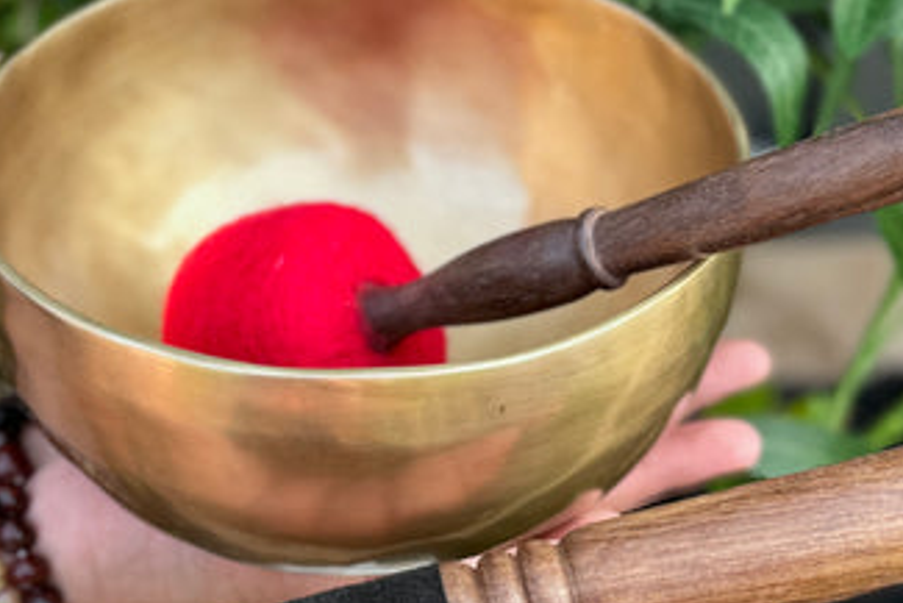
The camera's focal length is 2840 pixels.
Input: How far off is the red felt ball at (x=293, y=290) from whoever took this picture in centimetres?
Output: 64.0cm
Input: Say the depth of the brass singing bowl at (x=390, y=145). Use centimetres.
Output: 74.0cm
Input: From the brass singing bowl at (x=390, y=145), how far is the red felt ball at (x=293, y=290) in centimetres?
Output: 10.8cm
Input: Which of the spot at (x=65, y=70) or the spot at (x=590, y=368) is the shorter distance from the camera?
Output: The spot at (x=590, y=368)
Input: what's the real distance the spot at (x=65, y=70) to the spot at (x=590, y=368)
Use centimetres.
Output: 17.4cm
Input: distance from camera to the spot at (x=359, y=443) in centimetres?
Output: 57.8cm
Input: Let me know the depth of the spot at (x=143, y=426). Use centimetres.
Output: 59.1cm
